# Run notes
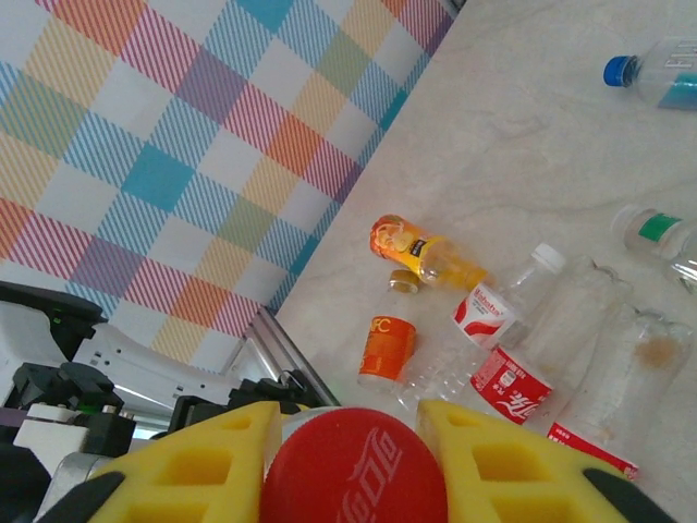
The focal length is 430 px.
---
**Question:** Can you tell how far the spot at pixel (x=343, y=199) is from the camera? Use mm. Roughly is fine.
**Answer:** 891

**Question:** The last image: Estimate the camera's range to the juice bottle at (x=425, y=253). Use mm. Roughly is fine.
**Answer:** 526

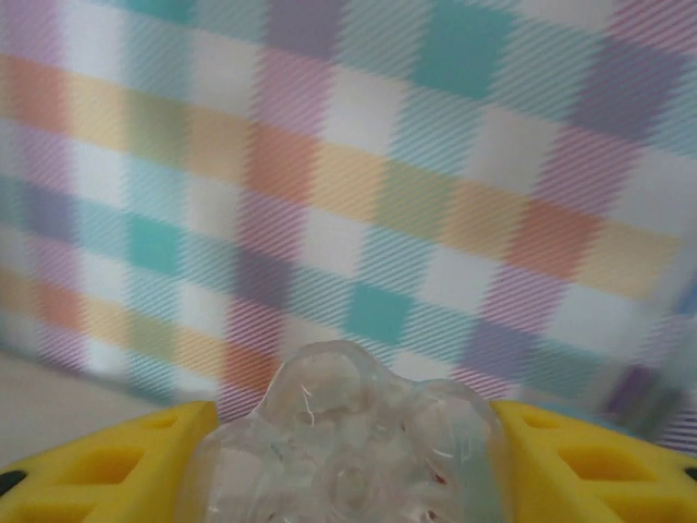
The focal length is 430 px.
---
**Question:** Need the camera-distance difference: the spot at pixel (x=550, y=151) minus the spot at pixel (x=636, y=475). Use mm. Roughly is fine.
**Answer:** 413

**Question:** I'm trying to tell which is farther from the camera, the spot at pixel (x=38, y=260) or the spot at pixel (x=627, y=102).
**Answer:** spot at pixel (x=38, y=260)

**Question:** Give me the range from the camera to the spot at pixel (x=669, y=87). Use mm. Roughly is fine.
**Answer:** 433

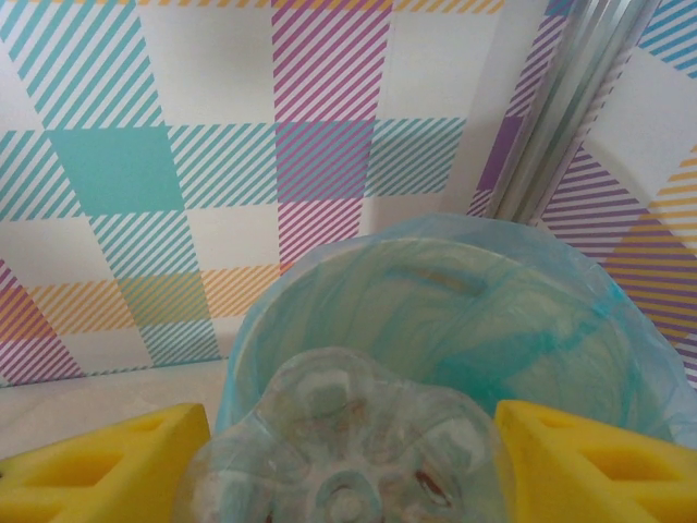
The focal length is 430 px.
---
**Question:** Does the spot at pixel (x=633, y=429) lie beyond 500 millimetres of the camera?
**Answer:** no

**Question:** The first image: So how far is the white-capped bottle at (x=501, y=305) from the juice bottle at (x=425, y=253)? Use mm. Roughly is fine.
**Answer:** 128

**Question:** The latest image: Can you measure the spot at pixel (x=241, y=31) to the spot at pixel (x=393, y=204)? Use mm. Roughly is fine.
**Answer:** 223

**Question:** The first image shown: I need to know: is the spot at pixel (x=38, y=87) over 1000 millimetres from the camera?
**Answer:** no

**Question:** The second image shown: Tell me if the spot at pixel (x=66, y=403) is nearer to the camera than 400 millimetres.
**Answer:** no

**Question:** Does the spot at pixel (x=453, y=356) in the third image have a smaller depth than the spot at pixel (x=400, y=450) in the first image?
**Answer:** no

